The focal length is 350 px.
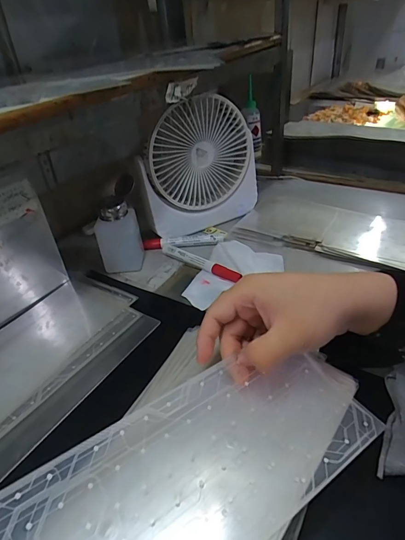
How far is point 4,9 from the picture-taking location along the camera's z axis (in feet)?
1.592

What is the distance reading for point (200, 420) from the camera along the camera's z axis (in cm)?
26.4

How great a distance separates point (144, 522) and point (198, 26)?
2.913ft

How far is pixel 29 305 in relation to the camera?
0.465 meters

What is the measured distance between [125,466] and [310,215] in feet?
1.568

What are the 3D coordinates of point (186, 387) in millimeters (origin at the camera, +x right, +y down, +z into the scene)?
(-13, 91, 274)

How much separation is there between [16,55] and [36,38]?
0.039 meters

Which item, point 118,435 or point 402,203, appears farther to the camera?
point 402,203

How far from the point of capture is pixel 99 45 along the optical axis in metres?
0.602

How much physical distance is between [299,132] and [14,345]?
72.0 centimetres

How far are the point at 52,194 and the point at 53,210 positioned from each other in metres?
0.029

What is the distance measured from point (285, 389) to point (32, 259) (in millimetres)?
343

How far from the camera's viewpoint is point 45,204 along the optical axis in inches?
24.77

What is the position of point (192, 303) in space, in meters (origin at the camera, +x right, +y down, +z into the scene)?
(-0.012, 0.042, 0.442)

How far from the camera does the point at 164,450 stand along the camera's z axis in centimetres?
25.0

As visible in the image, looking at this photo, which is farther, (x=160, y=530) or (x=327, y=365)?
(x=327, y=365)

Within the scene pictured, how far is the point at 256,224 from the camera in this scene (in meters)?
0.588

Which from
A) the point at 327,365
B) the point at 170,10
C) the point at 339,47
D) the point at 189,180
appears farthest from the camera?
the point at 339,47

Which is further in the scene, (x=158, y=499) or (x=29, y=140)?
(x=29, y=140)

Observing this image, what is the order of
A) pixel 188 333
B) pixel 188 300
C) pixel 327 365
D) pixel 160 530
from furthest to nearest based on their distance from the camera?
pixel 188 300, pixel 188 333, pixel 327 365, pixel 160 530

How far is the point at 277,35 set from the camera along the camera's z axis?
0.555m

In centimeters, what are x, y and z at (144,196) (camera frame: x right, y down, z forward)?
(-8.8, -11.2, 53.5)

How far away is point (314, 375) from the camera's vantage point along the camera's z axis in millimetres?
299
